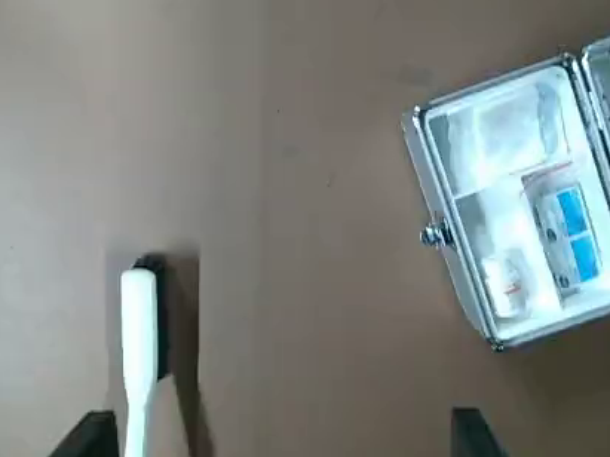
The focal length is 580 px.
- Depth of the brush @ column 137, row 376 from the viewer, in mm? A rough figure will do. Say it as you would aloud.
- Six hundred forty millimetres
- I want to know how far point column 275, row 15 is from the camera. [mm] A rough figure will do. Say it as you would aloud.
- Six hundred forty millimetres
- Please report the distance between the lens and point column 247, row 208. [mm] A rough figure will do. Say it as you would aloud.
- Six hundred sixty-six millimetres
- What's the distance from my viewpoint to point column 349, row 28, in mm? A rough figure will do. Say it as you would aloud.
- Six hundred thirty-eight millimetres
